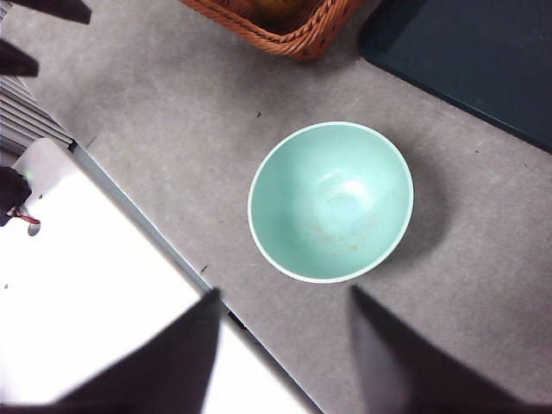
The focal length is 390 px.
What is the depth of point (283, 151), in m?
0.305
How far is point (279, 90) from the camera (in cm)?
38.5
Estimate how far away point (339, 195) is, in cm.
33.1
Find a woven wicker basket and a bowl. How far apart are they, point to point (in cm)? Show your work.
Woven wicker basket: pixel (302, 38), depth ≈ 31.6 cm
Bowl: pixel (330, 203), depth ≈ 33.1 cm
Difference in the image plane ≈ 13.6 cm
Depth difference = 33.1 - 31.6 = 1.5 cm
Distance = sqrt(difference in the image plane^2 + depth difference^2) = sqrt(13.6^2 + 1.5^2) = 13.7 cm
